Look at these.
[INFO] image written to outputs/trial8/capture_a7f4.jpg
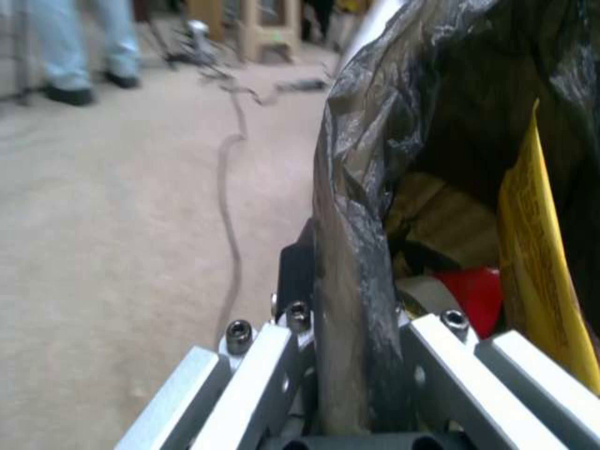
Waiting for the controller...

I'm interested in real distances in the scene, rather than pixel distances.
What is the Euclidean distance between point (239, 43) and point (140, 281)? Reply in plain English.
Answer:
The distance separating point (239, 43) and point (140, 281) is roughly 139 centimetres.
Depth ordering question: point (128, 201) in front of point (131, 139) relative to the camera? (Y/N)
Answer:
Y
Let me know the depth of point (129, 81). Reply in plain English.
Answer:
Point (129, 81) has a depth from the camera of 132 centimetres.
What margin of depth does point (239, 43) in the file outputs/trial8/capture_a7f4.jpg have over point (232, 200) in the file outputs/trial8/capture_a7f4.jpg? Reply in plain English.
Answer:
Point (239, 43) in the file outputs/trial8/capture_a7f4.jpg is more remote from the camera than point (232, 200) in the file outputs/trial8/capture_a7f4.jpg by 88 centimetres.
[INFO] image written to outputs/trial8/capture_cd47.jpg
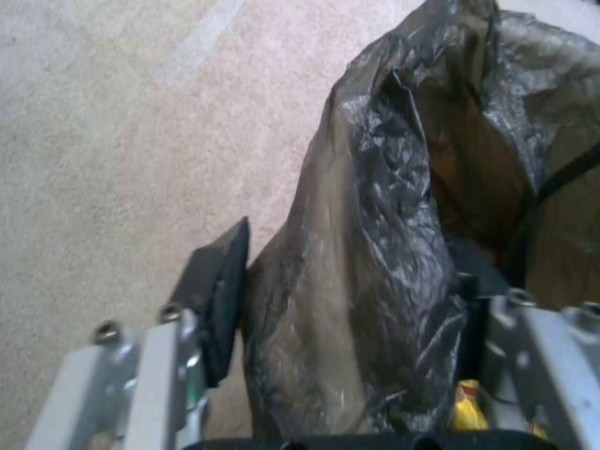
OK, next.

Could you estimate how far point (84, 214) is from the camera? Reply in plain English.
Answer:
Relative to the camera, point (84, 214) sits at a depth of 35 centimetres.
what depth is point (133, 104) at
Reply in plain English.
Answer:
Point (133, 104) sits 39 centimetres from the camera.
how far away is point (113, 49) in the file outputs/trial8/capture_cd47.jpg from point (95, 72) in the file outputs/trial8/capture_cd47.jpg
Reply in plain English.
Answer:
Taking depth into account, point (95, 72) in the file outputs/trial8/capture_cd47.jpg and point (113, 49) in the file outputs/trial8/capture_cd47.jpg are 4 centimetres apart.
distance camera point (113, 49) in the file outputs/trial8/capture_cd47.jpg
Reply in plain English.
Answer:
The camera sees point (113, 49) in the file outputs/trial8/capture_cd47.jpg at a depth of 41 centimetres.
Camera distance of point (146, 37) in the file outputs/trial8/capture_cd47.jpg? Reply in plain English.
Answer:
Point (146, 37) in the file outputs/trial8/capture_cd47.jpg has a depth from the camera of 42 centimetres.
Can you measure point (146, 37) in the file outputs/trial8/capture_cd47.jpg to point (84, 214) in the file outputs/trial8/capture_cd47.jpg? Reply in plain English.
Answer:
The segment joining point (146, 37) in the file outputs/trial8/capture_cd47.jpg and point (84, 214) in the file outputs/trial8/capture_cd47.jpg has a length of 21 centimetres.
